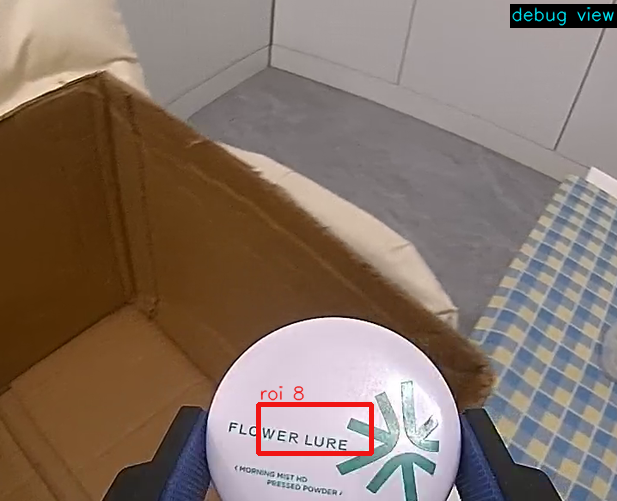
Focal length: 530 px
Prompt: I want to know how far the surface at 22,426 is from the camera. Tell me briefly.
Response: 34.1 centimetres or so.

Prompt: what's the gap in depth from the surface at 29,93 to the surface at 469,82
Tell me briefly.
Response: Estimated 87.8 centimetres.

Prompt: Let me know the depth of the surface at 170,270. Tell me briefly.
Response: The surface at 170,270 sits about 36.3 centimetres away.

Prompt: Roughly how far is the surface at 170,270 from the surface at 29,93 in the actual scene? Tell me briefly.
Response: The distance is about 23.5 centimetres.

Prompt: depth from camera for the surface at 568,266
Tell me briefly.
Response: 45.9 centimetres or so.

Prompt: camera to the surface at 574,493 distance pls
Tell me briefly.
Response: Maybe 30.5 centimetres.

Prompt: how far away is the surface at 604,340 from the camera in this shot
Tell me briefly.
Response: Estimated at 39.2 centimetres.

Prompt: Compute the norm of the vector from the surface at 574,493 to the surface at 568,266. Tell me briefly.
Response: About 22.7 centimetres apart.

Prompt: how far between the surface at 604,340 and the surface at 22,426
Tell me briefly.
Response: About 47.4 centimetres apart.

